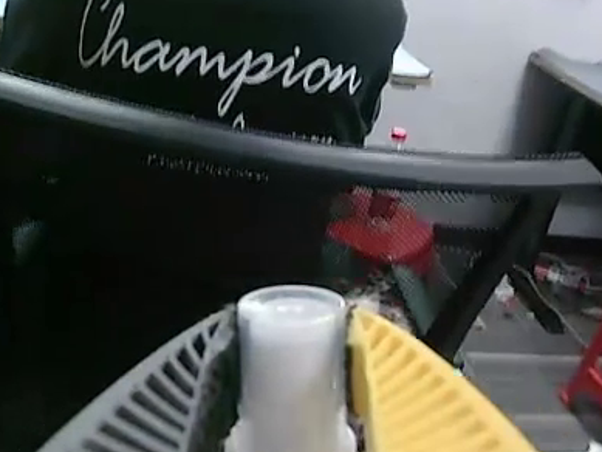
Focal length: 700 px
Need to know the nearer one: the spot at pixel (130,423) or the spot at pixel (211,58).
[A] the spot at pixel (130,423)
[B] the spot at pixel (211,58)
A

Is the camera more than 470mm away from the spot at pixel (90,30)?
[A] No
[B] Yes
B

What distance is the spot at pixel (149,415) from the camera at?
[A] 50mm
[B] 26mm
[C] 97mm
C

The spot at pixel (556,96) is how far from the camera?
[A] 1124mm
[B] 2070mm
B

